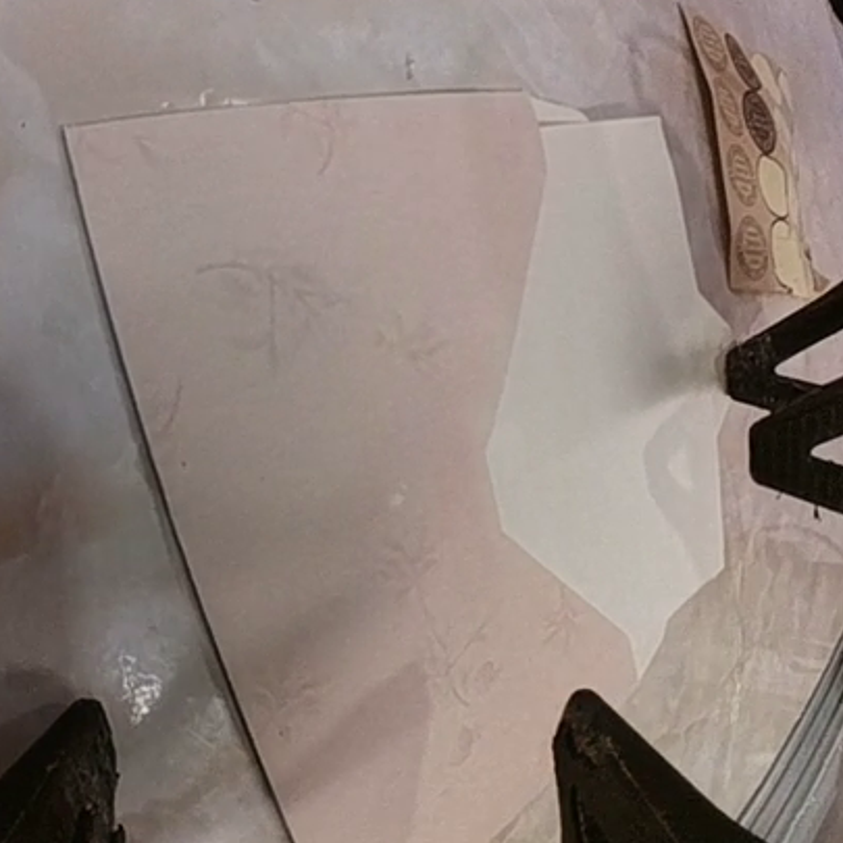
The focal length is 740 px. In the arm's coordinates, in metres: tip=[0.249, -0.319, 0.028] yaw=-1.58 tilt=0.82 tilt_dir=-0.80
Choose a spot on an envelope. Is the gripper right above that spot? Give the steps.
Envelope: pixel (323, 431)
Spot straight below the gripper: (250, 692)
Error right in the picture: about 0.015 m
Error up in the picture: about 0.043 m
Picture right, in the arm's axes = (cos(yaw), sin(yaw)) = (cos(-1.58), sin(-1.58)) = (-0.009, -1.000)
Picture up, in the arm's axes = (-sin(yaw), cos(yaw)) = (1.000, -0.009)
Move = error right * picture right + error up * picture up = 0.015 * (-0.009, -1.000) + 0.043 * (1.000, -0.009) = (0.043, -0.015) m
New position = tip + move = (0.249, -0.319) + (0.043, -0.015) = (0.292, -0.334) m
Distance to move = sqrt(0.043^2 + (-0.015)^2) = 0.046 m
Lined up (within 0.02 m)? 0.046 >= 0.02, so no
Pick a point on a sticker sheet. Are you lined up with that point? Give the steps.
Sticker sheet: pixel (748, 182)
Spot straight below the gripper: (250, 692)
Error right in the picture: about 0.218 m
Error up in the picture: about 0.133 m
Picture right, in the arm's axes = (cos(yaw), sin(yaw)) = (cos(-1.58), sin(-1.58)) = (-0.009, -1.000)
Picture up, in the arm's axes = (-sin(yaw), cos(yaw)) = (1.000, -0.009)
Move = error right * picture right + error up * picture up = 0.218 * (-0.009, -1.000) + 0.133 * (1.000, -0.009) = (0.131, -0.219) m
New position = tip + move = (0.249, -0.319) + (0.131, -0.219) = (0.380, -0.538) m
Distance to move = sqrt(0.131^2 + (-0.219)^2) = 0.255 m
Lined up (within 0.02 m)? 0.255 >= 0.02, so no
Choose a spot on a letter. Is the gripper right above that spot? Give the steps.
Letter: pixel (615, 390)
Spot straight below the gripper: (250, 692)
Error right in the picture: about 0.109 m
Error up in the picture: about 0.051 m
Picture right, in the arm's axes = (cos(yaw), sin(yaw)) = (cos(-1.58), sin(-1.58)) = (-0.009, -1.000)
Picture up, in the arm's axes = (-sin(yaw), cos(yaw)) = (1.000, -0.009)
Move = error right * picture right + error up * picture up = 0.109 * (-0.009, -1.000) + 0.051 * (1.000, -0.009) = (0.050, -0.109) m
New position = tip + move = (0.249, -0.319) + (0.050, -0.109) = (0.299, -0.428) m
Distance to move = sqrt(0.050^2 + (-0.109)^2) = 0.120 m
Lined up (within 0.02 m)? 0.120 >= 0.02, so no
